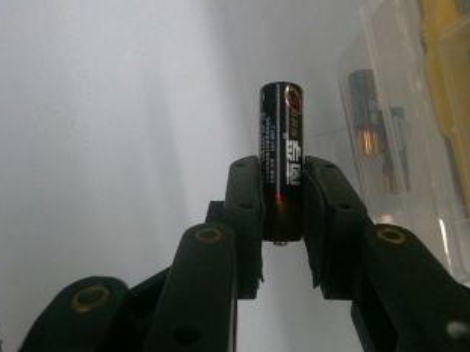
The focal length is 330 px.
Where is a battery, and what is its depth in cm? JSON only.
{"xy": [280, 94], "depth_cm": 10.3}
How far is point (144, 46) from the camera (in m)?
0.21
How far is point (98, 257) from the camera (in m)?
0.20
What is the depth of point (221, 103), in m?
0.21
